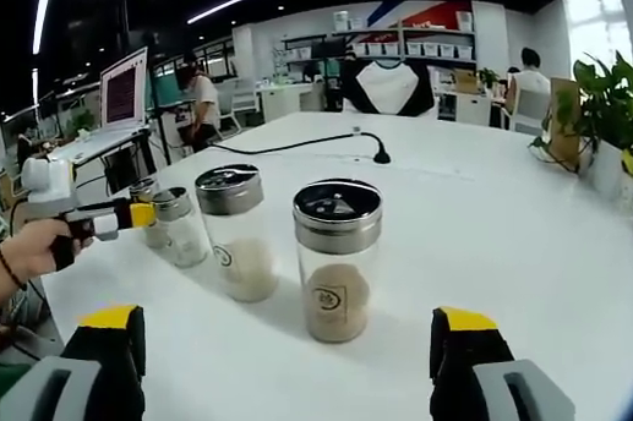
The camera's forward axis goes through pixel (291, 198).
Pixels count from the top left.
Could you estimate the x, y, z coordinates of the smaller bottle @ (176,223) relative to the camera? I'd like them in mm, and the axes are x right, y down, z forward. -119, 30, 257
In mm, what is the displacement from the camera's optical center to the white-filled jar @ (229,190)? Use the axes x right, y down, z forward. -42, -4, 183
